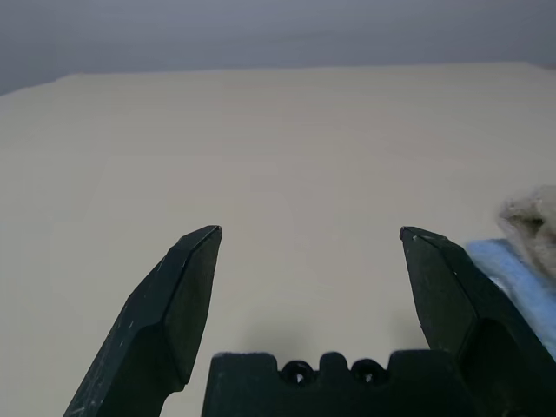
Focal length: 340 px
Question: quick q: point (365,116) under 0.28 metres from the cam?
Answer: Nope.

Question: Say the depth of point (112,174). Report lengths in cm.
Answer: 39.6

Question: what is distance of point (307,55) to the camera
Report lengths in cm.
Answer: 75.4

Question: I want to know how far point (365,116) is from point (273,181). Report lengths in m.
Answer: 0.262

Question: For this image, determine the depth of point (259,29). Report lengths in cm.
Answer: 73.7

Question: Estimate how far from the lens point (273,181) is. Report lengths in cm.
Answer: 36.9

